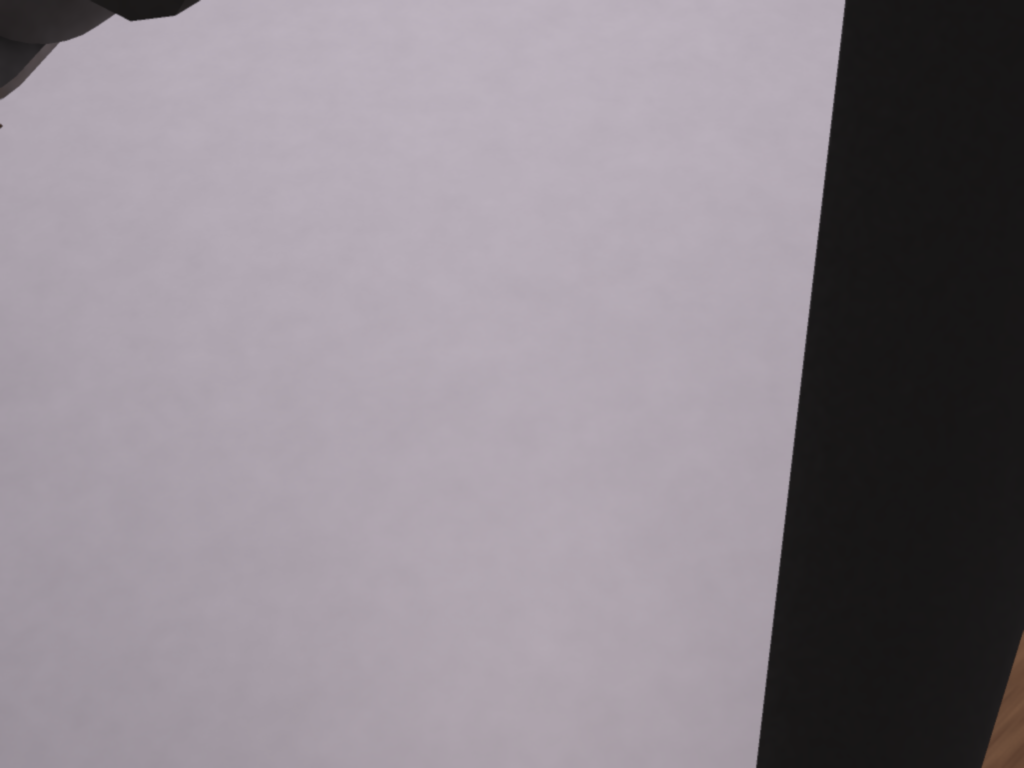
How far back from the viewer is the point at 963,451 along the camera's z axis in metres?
0.313

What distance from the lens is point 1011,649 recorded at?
380mm

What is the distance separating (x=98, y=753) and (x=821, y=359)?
129.5 centimetres

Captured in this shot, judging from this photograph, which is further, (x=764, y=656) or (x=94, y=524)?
(x=94, y=524)

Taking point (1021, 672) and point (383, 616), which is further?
point (383, 616)

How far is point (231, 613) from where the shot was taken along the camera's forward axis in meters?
1.595

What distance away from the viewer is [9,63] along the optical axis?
0.454 metres

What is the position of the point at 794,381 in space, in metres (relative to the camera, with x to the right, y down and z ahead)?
(0.313, -0.003, 1.785)

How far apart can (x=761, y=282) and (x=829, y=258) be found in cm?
161.1

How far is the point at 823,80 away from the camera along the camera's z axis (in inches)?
85.53

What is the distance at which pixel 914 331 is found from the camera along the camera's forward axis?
11.64 inches

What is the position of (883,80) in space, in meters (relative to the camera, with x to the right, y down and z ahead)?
(0.062, -0.050, 0.268)

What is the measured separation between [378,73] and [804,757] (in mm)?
1906

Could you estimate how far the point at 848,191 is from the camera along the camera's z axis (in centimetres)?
29.2

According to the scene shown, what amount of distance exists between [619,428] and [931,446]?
1.433 m

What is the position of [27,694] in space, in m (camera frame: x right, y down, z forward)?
(-0.463, 0.297, 1.538)

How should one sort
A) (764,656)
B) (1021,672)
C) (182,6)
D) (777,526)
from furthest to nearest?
1. (777,526)
2. (764,656)
3. (1021,672)
4. (182,6)

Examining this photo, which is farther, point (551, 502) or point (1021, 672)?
point (551, 502)

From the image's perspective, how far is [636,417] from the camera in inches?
69.16

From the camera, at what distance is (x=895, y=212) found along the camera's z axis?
28.2 centimetres

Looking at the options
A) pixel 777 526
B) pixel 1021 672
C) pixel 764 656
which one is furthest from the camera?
pixel 777 526

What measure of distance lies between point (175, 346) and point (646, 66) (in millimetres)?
778

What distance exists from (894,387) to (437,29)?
6.753 ft
